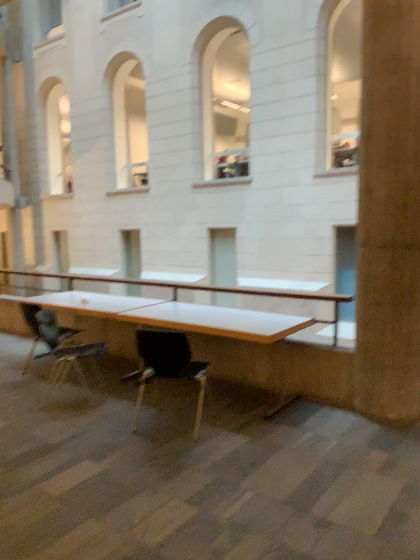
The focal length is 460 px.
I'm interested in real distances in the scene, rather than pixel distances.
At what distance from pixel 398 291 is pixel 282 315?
43.3 inches

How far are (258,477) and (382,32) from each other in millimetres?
3196

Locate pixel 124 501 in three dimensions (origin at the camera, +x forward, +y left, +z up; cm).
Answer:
(264, 49, -127)

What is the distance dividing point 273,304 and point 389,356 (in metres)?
1.53

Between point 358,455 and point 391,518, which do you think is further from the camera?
point 358,455

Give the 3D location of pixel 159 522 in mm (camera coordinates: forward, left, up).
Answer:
(2441, 270, -1289)

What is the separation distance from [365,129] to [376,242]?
86 centimetres

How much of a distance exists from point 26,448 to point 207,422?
4.45 ft

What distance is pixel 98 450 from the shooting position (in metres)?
3.26

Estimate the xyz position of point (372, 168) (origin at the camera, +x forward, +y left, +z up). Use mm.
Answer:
(3480, -1210, 826)

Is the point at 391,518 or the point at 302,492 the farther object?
the point at 302,492

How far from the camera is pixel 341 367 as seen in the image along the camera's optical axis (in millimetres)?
3895

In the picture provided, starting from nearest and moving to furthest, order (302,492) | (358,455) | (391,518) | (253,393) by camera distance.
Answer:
(391,518), (302,492), (358,455), (253,393)

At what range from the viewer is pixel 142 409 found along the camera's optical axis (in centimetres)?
398

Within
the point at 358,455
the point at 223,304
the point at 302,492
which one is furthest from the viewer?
the point at 223,304

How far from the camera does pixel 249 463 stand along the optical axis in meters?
3.04

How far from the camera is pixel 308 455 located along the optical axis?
124 inches

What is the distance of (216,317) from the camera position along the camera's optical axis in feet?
13.6

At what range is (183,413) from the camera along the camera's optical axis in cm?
389

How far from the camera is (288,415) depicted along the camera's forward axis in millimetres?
3828

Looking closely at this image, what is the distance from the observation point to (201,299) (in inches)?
195

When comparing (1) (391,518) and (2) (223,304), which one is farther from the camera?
(2) (223,304)

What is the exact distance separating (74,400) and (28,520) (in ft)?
5.51
